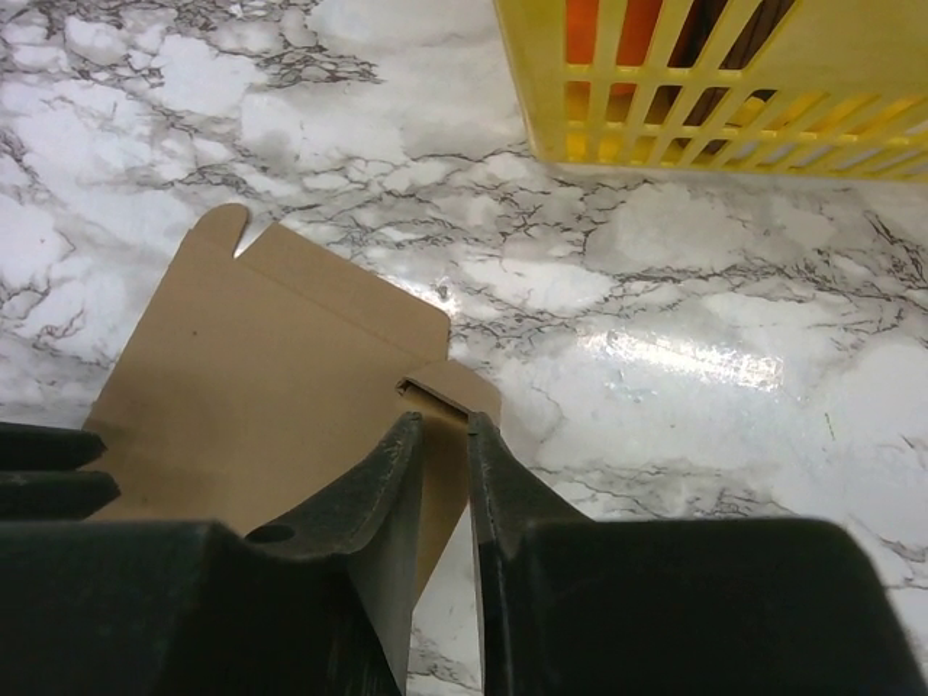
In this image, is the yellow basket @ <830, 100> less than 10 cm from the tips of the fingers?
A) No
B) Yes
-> A)
